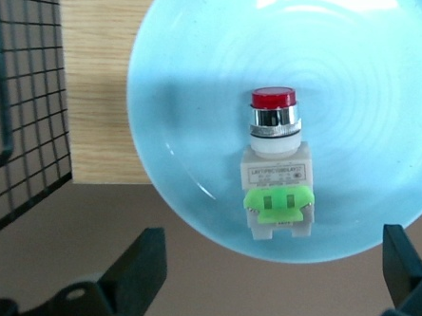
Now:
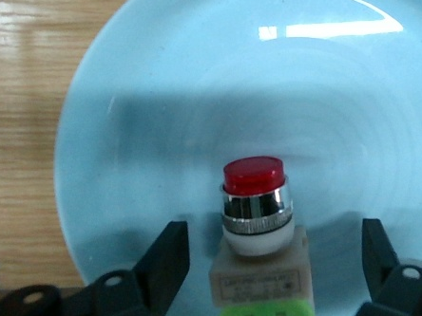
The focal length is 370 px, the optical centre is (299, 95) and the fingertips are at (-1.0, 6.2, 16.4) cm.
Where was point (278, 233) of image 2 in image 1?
[290, 138]
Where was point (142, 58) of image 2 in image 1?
[190, 8]
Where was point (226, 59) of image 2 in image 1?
[253, 12]
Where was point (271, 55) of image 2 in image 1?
[287, 12]
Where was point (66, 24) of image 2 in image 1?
out of view
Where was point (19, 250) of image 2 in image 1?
[89, 153]
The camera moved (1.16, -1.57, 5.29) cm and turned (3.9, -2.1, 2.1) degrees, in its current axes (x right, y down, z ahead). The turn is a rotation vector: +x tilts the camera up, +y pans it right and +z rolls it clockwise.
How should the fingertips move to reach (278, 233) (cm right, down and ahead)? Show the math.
Match in image 1: (290, 138)
Lens distortion: small
With the camera's turn undone = (290, 138) rotated by (-3.9, 2.1, -2.1) degrees = (306, 164)
Shift in y = 164 − 233 = -69 px
Pixels from centre = 164 − 95 = 69 px
Depth = (focal length × move down − pixels from centre × move ahead) ÷ shift = (370 × (-1.57) − 69 × 5.29) ÷ (-69) = (-580.9 − 365.01) ÷ (-69) = -945.91 ÷ (-69) = 13.7 cm
Right of the camera = (x − centre x) × depth ÷ focal length = (278 − 299) × 13.7 ÷ 370 = -0.8 cm
Down from the camera = (y − centre y) × depth ÷ focal length = (233 − 95) × 13.7 ÷ 370 = 5.1 cm
From the fingertips = (right, down, depth) − fingertips = (-0.8, 5.1, 13.7) − (-1.0, 6.2, 16.4) = (0.2, -1.1, -2.7) cm
Is that point where the fingertips would close? maybe
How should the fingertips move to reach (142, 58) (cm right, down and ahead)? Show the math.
Match in image 1: (190, 8)
Lens distortion: small
With the camera's turn undone = (190, 8) rotated by (-3.9, 2.1, -2.1) degrees = (203, 39)
Shift in x = 203 − 142 = 61 px
Pixels from centre = 203 − 299 = -96 px
Depth = (focal length × move right − pixels from centre × move ahead) ÷ shift = (370 × 1.16 − (-96) × 5.29) ÷ 61 = (429.2 − (-507.84)) ÷ 61 = 937.04 ÷ 61 = 15.4 cm
Right of the camera = (x − centre x) × depth ÷ focal length = (142 − 299) × 15.4 ÷ 370 = -6.5 cm
Down from the camera = (y − centre y) × depth ÷ focal length = (58 − 95) × 15.4 ÷ 370 = -1.5 cm
From the fingertips = (right, down, depth) − fingertips = (-6.5, -1.5, 15.4) − (-1.0, 6.2, 16.4) = (-5.5, -7.7, -1.0) cm
Is that point where the fingertips would close? no
